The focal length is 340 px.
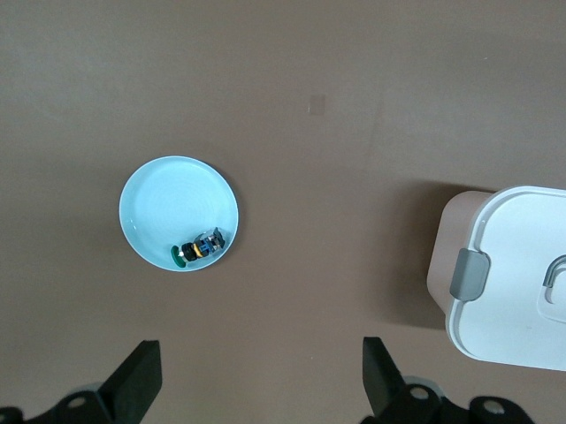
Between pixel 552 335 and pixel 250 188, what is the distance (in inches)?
18.05

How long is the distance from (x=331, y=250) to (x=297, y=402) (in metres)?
0.30

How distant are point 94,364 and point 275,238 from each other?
0.40 m

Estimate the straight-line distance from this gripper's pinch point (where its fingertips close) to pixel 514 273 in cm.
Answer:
39.0

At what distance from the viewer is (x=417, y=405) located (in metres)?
0.10

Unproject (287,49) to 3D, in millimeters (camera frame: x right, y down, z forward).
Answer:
(3, -248, 506)

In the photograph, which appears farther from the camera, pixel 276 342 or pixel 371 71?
pixel 276 342

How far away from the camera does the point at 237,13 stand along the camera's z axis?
1.626 feet

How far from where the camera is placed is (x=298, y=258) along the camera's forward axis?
571 mm

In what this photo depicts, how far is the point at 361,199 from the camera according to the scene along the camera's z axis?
553 millimetres

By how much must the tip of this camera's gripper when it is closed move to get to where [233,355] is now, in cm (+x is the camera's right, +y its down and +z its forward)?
(-8.1, 18.5, 44.0)

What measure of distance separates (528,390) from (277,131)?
657 mm

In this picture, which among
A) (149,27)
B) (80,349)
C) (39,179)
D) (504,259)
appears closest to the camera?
(504,259)

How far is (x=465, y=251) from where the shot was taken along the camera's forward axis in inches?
16.61

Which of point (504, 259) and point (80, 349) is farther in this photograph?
point (80, 349)

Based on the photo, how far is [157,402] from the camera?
62.0 centimetres

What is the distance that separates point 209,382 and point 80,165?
0.43m

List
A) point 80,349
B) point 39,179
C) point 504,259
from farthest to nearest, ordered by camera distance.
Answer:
point 80,349 > point 39,179 > point 504,259

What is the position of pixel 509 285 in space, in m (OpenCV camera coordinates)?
(0.279, 0.087, 0.424)

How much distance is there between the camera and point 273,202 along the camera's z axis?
1.809 ft

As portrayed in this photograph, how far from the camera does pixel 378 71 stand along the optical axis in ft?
1.69

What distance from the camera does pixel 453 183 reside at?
550mm

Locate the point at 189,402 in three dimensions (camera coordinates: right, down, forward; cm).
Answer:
(-17.6, 34.1, 62.1)

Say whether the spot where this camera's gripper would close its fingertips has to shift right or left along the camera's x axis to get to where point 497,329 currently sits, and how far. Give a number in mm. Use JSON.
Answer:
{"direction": "right", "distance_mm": 282}

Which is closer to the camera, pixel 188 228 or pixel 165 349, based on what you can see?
pixel 188 228

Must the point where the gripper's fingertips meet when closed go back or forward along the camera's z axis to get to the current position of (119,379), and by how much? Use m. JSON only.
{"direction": "back", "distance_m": 0.048}

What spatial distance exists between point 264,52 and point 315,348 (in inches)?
19.47
